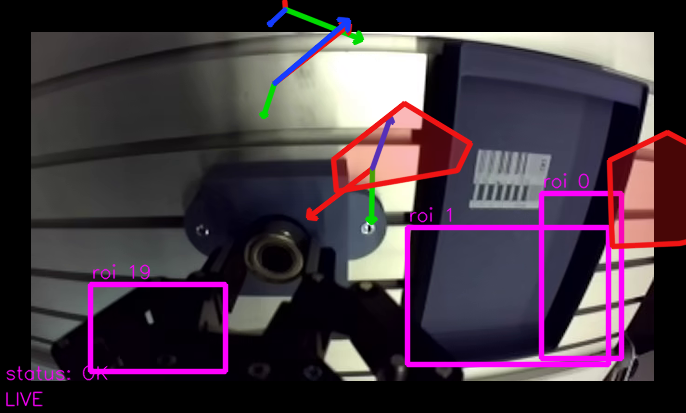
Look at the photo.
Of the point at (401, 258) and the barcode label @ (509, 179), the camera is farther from the point at (401, 258).
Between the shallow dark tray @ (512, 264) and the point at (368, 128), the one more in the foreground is the point at (368, 128).
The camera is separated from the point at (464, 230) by eight inches.
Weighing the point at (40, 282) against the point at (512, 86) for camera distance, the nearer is the point at (512, 86).
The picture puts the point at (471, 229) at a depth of eight inches.
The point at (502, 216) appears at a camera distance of eight inches.
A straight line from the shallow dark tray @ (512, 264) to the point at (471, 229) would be two inches long.
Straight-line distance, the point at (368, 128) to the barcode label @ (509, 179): three inches.
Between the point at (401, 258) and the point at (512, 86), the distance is five inches.
